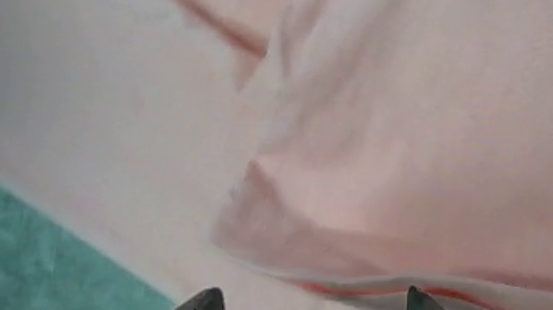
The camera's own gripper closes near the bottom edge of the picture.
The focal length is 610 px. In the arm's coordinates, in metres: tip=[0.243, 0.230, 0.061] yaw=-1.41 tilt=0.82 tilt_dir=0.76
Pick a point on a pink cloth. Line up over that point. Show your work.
Pink cloth: at (530, 124)
Where the gripper would land: (401, 259)
Error right in the image ≈ 0.036 m
Error up in the image ≈ 0.042 m
Image right, in the arm's axes = (cos(yaw), sin(yaw)) = (cos(-1.41), sin(-1.41)) = (0.160, -0.987)
Image up, in the arm's axes = (-sin(yaw), cos(yaw)) = (0.987, 0.160)
Move = error right * image right + error up * image up = 0.036 * (0.160, -0.987) + 0.042 * (0.987, 0.160) = (0.047, -0.029) m
Target = tip + move = (0.243, 0.230) + (0.047, -0.029) = (0.290, 0.201) m
Length of the move = sqrt(0.047^2 + (-0.029)^2) = 0.055 m
Already lined up (within 0.02 m)? 0.055 >= 0.02, so no
